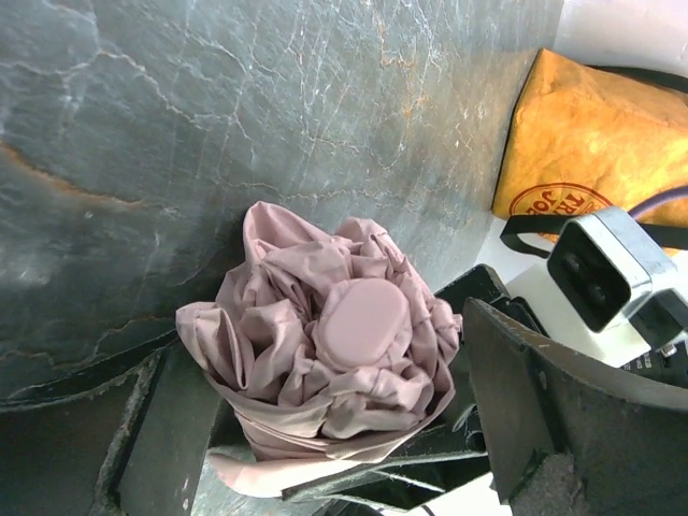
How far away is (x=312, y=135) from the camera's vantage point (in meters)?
0.16

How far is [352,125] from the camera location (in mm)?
181

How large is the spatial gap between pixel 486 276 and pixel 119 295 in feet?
0.51

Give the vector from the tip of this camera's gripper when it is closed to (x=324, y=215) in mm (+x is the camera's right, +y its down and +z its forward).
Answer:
(-10, -39, 41)

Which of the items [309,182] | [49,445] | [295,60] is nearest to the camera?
[49,445]

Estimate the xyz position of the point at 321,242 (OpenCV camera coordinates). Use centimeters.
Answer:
(-0.8, -0.5, 12.5)

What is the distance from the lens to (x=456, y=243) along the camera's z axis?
535mm

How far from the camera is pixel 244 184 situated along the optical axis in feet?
0.44

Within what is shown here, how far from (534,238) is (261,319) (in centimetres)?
68.2

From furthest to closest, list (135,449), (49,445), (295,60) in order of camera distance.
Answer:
(295,60) → (135,449) → (49,445)

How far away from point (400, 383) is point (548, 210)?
0.60 m

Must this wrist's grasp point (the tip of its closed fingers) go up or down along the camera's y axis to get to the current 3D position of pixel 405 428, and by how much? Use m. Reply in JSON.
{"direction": "down", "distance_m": 0.029}

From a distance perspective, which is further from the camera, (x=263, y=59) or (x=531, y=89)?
(x=531, y=89)

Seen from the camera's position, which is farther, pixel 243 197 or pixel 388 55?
pixel 388 55

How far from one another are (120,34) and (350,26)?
0.302 feet

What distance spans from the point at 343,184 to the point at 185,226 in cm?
9.1

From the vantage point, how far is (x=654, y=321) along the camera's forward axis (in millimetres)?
168

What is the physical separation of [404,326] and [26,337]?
0.09 metres

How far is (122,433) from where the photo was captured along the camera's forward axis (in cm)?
8.0

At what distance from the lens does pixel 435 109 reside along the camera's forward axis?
269mm

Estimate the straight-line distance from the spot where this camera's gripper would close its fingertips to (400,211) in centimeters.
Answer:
15.0

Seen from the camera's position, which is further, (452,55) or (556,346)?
(452,55)

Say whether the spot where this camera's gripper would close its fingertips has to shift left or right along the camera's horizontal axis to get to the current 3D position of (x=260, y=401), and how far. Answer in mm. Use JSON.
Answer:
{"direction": "left", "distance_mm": 22}

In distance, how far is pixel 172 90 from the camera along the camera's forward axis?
0.10 meters

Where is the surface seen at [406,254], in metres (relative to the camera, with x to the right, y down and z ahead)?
(0.046, -0.004, 0.342)

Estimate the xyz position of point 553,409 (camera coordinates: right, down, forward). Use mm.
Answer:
(40, 29, 82)

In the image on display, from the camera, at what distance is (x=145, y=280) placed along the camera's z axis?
0.370 feet
